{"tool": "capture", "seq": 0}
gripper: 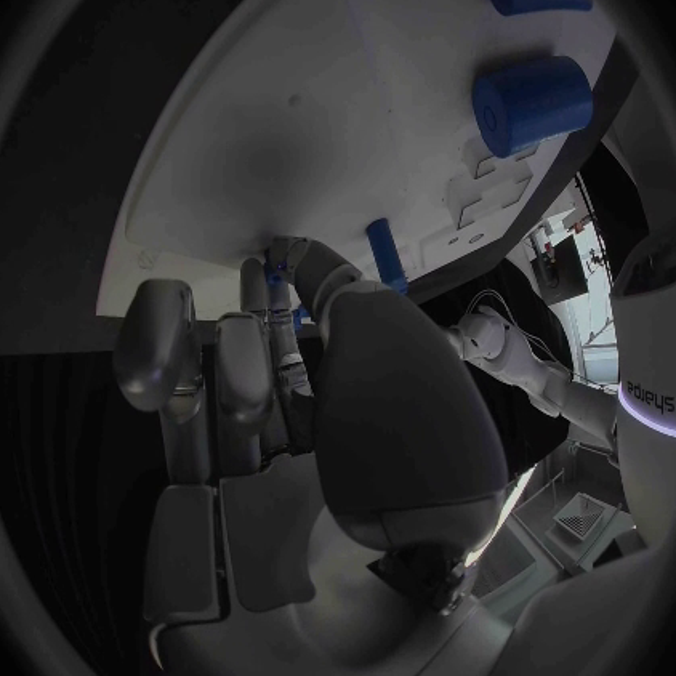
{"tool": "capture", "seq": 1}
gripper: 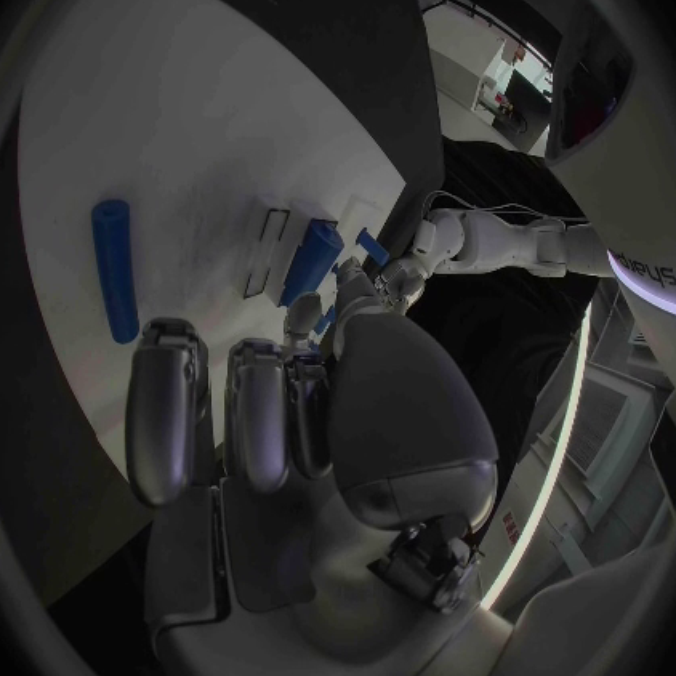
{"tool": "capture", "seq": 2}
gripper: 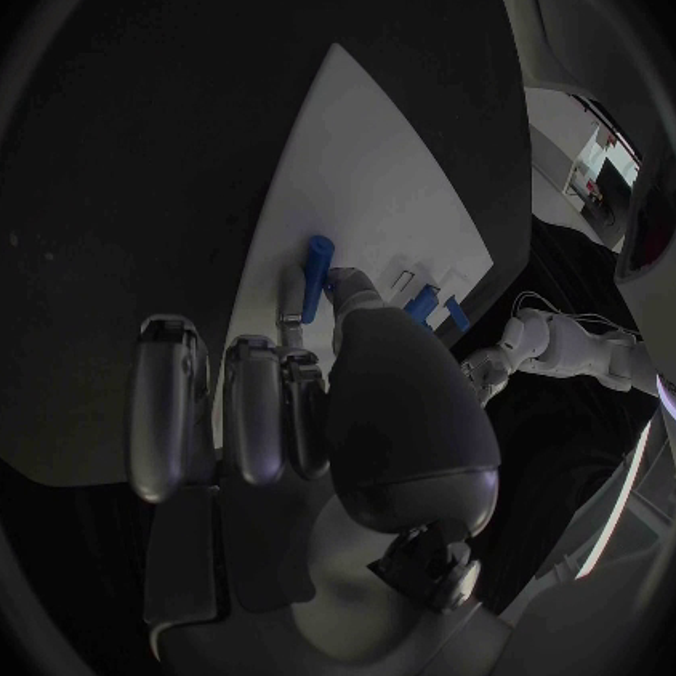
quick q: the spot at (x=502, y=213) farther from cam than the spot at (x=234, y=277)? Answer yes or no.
yes

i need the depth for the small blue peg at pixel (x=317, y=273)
110 millimeters

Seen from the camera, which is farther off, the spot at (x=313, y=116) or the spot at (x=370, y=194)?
the spot at (x=370, y=194)

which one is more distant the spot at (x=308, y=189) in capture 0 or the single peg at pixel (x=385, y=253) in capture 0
the single peg at pixel (x=385, y=253) in capture 0

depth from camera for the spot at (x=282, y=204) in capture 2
86 millimeters

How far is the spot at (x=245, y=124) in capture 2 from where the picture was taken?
58 millimeters

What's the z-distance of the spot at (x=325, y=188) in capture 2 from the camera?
90 millimeters

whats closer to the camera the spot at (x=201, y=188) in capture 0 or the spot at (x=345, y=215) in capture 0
the spot at (x=201, y=188) in capture 0

